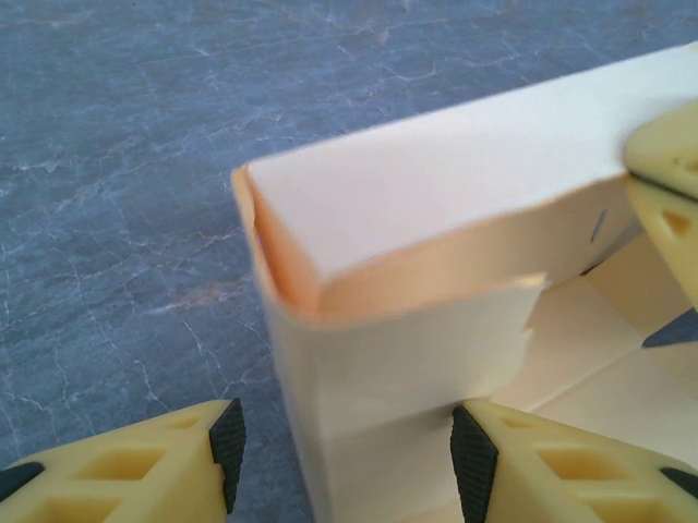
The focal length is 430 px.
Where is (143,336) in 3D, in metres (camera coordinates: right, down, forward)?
(-0.080, 0.030, 0.171)

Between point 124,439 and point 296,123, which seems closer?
point 124,439

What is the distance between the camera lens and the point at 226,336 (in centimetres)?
17.4

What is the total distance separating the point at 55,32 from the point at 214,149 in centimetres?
18.8

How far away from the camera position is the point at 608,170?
0.090m

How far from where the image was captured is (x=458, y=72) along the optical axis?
30.8 cm

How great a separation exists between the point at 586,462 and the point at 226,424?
6.4 centimetres

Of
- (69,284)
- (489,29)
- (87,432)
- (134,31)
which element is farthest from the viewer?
(489,29)

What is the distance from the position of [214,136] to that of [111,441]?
0.209 metres

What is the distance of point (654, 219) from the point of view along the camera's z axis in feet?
0.294

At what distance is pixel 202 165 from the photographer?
0.234 metres

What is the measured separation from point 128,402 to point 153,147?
14.6 centimetres

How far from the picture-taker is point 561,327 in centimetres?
18.3

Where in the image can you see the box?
[436,218]

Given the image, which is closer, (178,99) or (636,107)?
(636,107)

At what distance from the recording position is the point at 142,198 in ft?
0.711

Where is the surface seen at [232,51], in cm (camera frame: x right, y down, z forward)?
(-8.0, -15.3, 30.8)

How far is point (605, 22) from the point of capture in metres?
0.376
